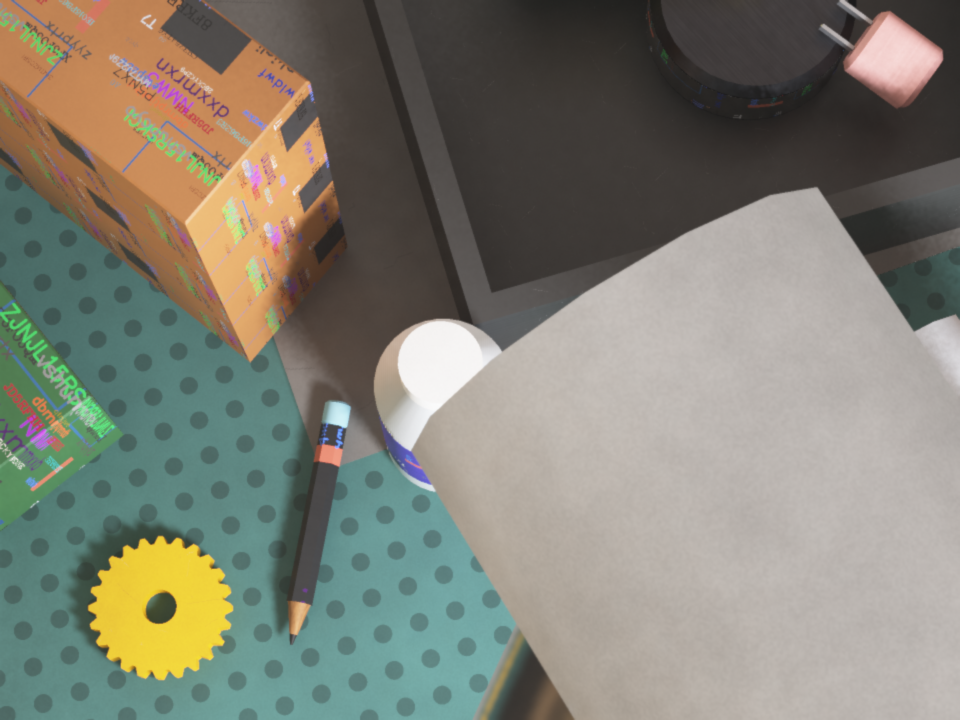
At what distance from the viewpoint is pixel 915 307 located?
930 millimetres

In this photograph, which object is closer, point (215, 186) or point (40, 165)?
point (215, 186)

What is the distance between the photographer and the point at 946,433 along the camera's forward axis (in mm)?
433

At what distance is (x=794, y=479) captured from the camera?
41.5 cm

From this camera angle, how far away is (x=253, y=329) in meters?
0.893

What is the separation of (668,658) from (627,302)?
0.220 ft

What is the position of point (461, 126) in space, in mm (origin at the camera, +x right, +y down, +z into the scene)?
(-8, -98, 945)

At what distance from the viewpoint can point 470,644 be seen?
89.9 cm

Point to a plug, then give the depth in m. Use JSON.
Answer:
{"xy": [889, 56], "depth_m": 0.902}

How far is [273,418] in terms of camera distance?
0.921m

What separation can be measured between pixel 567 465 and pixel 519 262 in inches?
20.09

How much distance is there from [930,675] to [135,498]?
0.554 m

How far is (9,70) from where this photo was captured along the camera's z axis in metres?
0.742

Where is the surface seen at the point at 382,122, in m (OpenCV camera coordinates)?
(-0.041, -0.100, 0.948)

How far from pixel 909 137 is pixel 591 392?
553 millimetres

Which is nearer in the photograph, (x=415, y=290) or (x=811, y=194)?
(x=811, y=194)

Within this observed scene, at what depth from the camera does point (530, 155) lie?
0.941 metres
